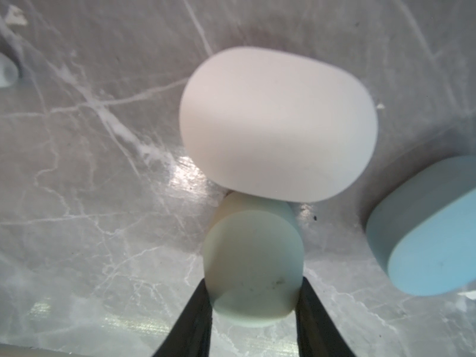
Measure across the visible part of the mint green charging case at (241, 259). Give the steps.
Actual size ≈ 4.1 cm
Edges: (202, 251), (303, 272)
Apparent size = √((303 − 202)² + (272 − 251)²) = 103 px
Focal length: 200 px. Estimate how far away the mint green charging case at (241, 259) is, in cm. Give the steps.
Distance from the camera = focal length × actual size ÷ apparent size = 200 × 4.1 ÷ 103 = 8.0 cm
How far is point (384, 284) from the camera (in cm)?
11.7
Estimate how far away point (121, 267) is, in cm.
11.3
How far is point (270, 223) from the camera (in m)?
0.073
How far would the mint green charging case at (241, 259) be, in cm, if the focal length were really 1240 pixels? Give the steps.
Distance from the camera = focal length × actual size ÷ apparent size = 1240 × 4.1 ÷ 103 = 49.4 cm
